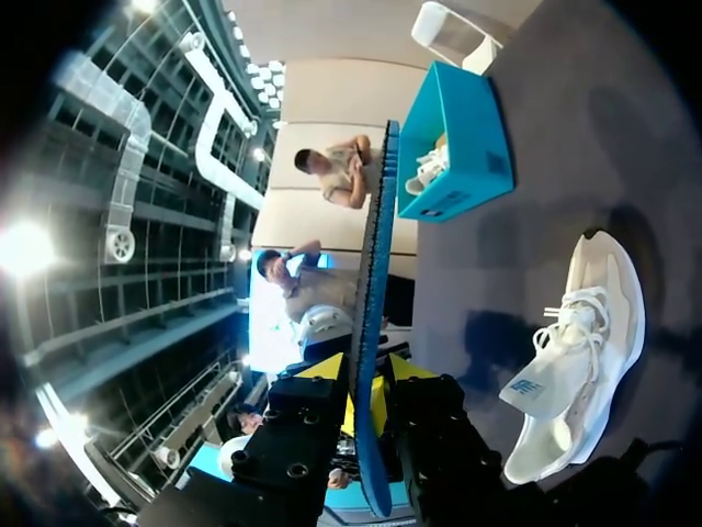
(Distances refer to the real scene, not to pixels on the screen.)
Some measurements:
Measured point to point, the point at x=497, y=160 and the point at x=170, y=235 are 18 ft apart.
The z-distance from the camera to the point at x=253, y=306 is 6 ft.
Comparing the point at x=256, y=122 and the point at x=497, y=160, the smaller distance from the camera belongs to the point at x=497, y=160.
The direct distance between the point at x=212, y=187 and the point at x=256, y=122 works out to 7 ft.
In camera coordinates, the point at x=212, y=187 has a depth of 14 ft.
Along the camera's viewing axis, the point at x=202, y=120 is 10 ft out.
